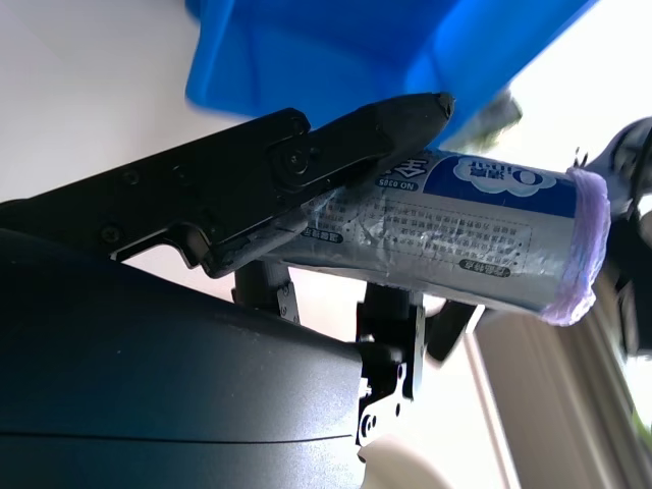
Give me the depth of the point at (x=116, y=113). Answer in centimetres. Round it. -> Approximately 27 cm.
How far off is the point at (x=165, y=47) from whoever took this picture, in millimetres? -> About 234 mm.
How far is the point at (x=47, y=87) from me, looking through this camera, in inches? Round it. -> About 10 in from the camera.
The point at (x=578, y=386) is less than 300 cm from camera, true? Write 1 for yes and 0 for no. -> 1
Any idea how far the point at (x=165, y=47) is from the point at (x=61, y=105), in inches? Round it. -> They're about 3 in apart.
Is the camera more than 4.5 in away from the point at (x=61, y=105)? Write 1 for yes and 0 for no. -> 1
